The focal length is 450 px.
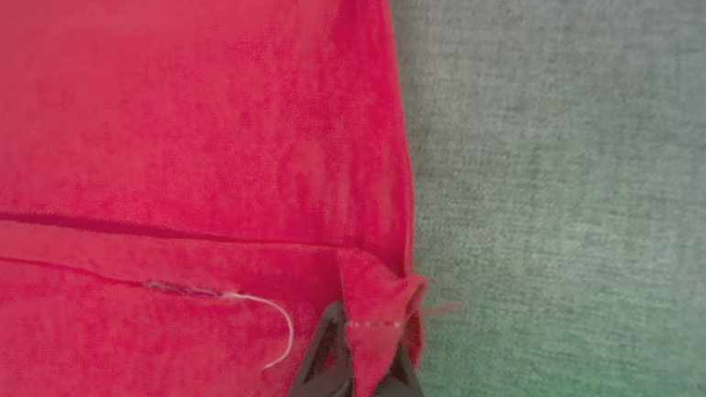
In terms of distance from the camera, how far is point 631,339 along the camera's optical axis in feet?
0.290

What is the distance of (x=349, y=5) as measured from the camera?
0.109 metres

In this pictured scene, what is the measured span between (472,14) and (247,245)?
0.246 feet

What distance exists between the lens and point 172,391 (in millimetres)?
100

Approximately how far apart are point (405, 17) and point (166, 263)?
0.081 metres

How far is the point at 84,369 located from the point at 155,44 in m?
0.083

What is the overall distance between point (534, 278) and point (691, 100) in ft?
0.165

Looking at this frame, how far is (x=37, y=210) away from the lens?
4.50 inches

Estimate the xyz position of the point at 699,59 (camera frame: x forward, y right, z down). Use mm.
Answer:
(97, 74, -30)

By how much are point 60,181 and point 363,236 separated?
80mm

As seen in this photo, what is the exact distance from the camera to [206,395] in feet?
0.321

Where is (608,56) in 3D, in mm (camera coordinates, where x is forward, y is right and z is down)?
(100, 56, -31)

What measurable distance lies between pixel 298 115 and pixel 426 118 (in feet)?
0.097

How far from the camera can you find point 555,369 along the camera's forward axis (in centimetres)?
9.0

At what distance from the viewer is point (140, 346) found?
0.103 metres

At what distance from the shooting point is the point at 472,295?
9.6 cm

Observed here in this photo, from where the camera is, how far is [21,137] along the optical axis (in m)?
0.119

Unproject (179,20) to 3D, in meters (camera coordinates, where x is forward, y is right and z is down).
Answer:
(0.115, -0.044, -0.045)
